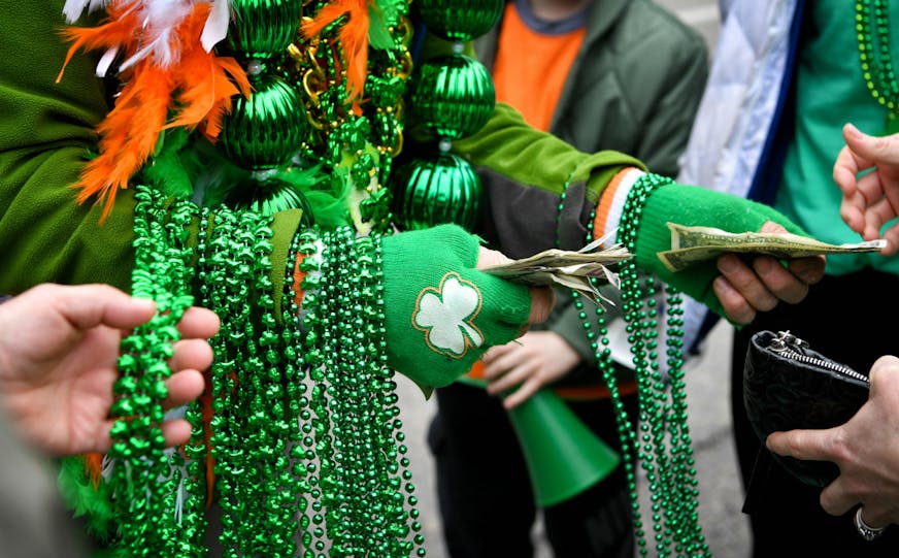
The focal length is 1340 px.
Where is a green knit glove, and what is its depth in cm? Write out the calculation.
Location: (696, 215)
Opposite edges: (634, 250), (780, 212)
Size in the image = sqrt((780 - 634)^2 + (250 - 212)^2) = 151 px
Actual size: about 10.8 cm
Distance = focal length * actual size / size in the image = 1340 * 10.8 / 151 = 95.8 cm
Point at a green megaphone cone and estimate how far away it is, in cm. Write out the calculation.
Location: (559, 449)
Opposite edges: (527, 400), (586, 489)
Size in the image = sqrt((586 - 527)^2 + (489 - 400)^2) = 107 px
Actual size: about 10.0 cm
Distance = focal length * actual size / size in the image = 1340 * 10.0 / 107 = 125.2 cm
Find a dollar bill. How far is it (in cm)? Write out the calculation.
Location: (746, 243)
Opposite edges: (658, 254), (885, 245)
Size in the image = sqrt((885 - 658)^2 + (254 - 245)^2) = 227 px
Actual size: about 15.4 cm
Distance = focal length * actual size / size in the image = 1340 * 15.4 / 227 = 90.9 cm
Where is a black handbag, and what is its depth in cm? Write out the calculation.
Location: (799, 395)
Opposite edges: (764, 331), (838, 473)
Size in the image = sqrt((838 - 764)^2 + (473 - 331)^2) = 160 px
Actual size: about 10.3 cm
Distance = focal length * actual size / size in the image = 1340 * 10.3 / 160 = 86.3 cm
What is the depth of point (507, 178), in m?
1.028
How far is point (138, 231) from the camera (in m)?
0.834
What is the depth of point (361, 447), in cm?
87.6
